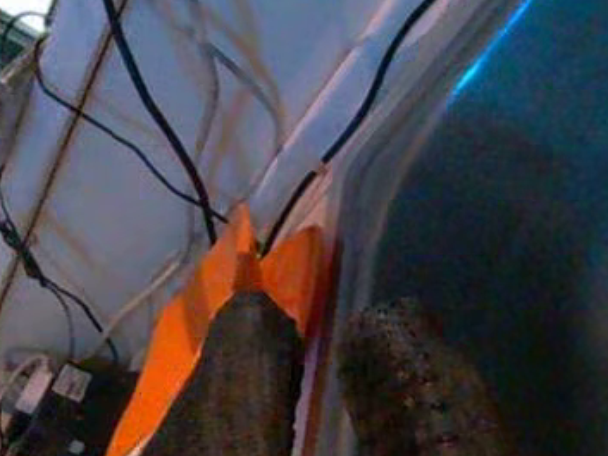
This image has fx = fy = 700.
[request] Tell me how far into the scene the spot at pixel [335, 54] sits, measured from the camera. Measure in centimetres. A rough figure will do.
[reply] About 48 cm.
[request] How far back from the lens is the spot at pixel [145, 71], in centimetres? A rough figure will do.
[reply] About 50 cm.
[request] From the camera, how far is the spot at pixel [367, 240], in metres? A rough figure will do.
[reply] About 0.39 m.
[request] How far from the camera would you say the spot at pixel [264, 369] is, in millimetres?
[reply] About 78 mm.
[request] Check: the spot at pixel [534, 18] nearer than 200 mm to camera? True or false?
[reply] False.
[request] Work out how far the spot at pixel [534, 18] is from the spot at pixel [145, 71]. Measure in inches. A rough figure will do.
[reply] About 11 in.
